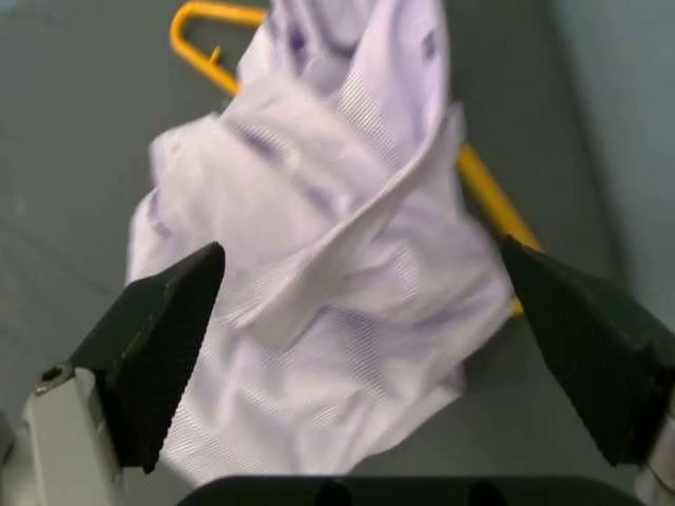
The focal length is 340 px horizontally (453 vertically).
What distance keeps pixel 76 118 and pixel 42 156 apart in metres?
0.052

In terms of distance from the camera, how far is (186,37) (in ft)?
1.349

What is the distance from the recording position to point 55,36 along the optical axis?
0.460m

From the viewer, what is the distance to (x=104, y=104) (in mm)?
415

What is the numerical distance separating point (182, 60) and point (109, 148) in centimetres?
11.6

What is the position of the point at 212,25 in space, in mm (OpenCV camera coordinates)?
(-146, -207, 409)

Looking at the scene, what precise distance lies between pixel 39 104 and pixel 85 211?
0.151 m

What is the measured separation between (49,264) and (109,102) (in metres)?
0.157

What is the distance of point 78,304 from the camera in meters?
0.363

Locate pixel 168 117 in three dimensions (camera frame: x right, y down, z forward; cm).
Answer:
(-19.2, -11.9, 39.4)

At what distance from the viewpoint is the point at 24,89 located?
44.6 cm

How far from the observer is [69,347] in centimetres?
35.6

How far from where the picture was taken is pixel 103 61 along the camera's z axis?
17.02 inches

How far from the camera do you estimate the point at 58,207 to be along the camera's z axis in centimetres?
39.2
